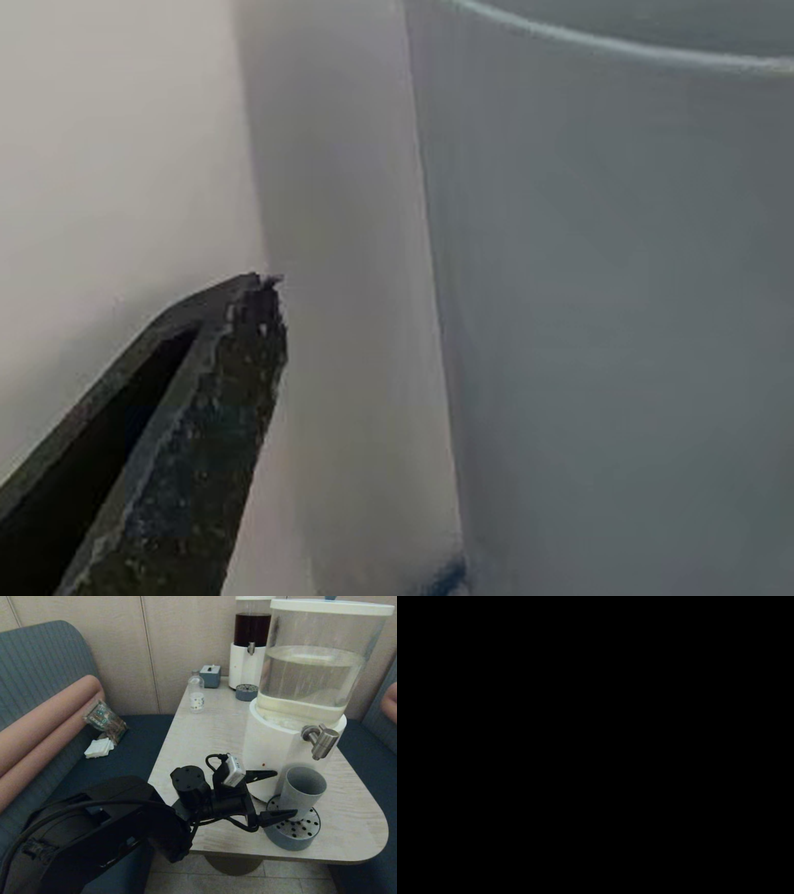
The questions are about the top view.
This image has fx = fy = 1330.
Input: Measure the spot at pixel (487, 230) to the spot at pixel (749, 361), straight line.
A) 0.3 inches
B) 0.6 inches
C) 1.3 inches
Output: C
Input: Measure the spot at pixel (383, 283) to the cup at (728, 397), straight line.
A) 2.6 inches
B) 1.2 inches
Output: A
Input: Measure the spot at pixel (19, 338) to the spot at pixel (491, 149), straight line.
A) 3.8 inches
B) 0.6 inches
C) 1.1 inches
D) 2.0 inches
Output: D
